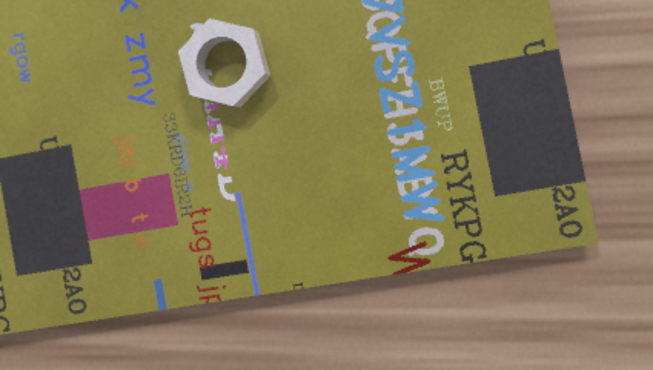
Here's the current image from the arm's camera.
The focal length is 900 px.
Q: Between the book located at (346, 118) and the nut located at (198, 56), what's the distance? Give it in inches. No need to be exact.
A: 2 inches.
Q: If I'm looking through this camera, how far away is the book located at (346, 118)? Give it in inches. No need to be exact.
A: 12 inches.
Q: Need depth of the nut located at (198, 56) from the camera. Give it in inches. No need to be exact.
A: 11 inches.
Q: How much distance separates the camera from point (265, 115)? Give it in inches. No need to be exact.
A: 12 inches.
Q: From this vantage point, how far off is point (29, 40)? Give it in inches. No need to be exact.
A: 12 inches.
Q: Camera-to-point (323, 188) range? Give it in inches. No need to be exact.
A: 12 inches.
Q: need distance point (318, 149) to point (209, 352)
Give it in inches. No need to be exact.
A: 3 inches.
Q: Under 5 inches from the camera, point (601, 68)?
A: No.
